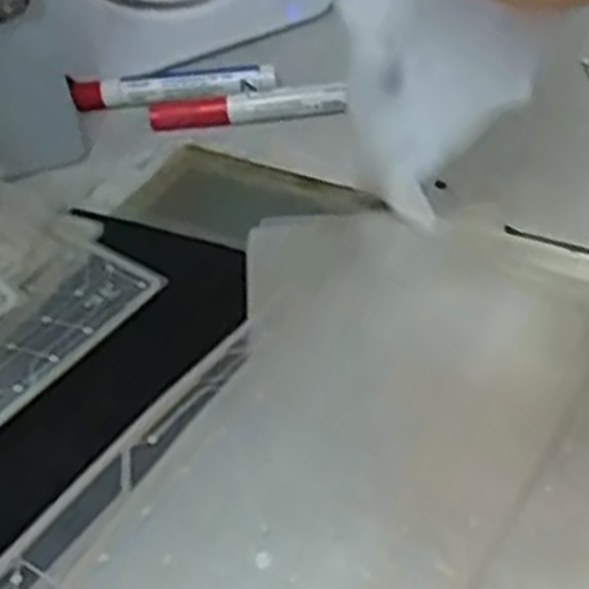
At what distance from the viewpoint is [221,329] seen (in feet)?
1.637

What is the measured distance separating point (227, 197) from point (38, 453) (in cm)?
15.3

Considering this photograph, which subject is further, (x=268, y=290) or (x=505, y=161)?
(x=505, y=161)

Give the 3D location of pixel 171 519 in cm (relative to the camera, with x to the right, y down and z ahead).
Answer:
(-3.8, 7.0, 31.9)

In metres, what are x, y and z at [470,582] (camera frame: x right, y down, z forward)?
(0.050, 0.082, 0.287)

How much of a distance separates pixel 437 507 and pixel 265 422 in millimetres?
68

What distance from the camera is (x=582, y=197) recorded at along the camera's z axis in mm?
481

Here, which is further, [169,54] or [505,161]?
[169,54]

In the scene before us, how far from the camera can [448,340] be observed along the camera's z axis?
1.170ft

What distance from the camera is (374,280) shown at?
0.397 meters

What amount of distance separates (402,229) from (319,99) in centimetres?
15.4

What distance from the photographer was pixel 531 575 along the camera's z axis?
0.937ft

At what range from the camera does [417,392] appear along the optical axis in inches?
13.31

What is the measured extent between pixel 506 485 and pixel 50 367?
0.190 m

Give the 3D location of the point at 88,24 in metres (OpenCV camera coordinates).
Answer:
(-0.118, -0.154, 0.587)

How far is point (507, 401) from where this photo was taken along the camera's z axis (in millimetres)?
328

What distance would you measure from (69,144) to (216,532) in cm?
29.5

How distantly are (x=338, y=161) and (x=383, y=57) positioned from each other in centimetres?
8.7

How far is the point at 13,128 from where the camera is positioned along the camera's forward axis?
529 millimetres

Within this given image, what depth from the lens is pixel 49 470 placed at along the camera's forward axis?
451 mm

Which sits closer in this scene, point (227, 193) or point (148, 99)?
point (227, 193)

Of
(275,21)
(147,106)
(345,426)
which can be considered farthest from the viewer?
(275,21)

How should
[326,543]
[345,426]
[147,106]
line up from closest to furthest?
[326,543] → [345,426] → [147,106]
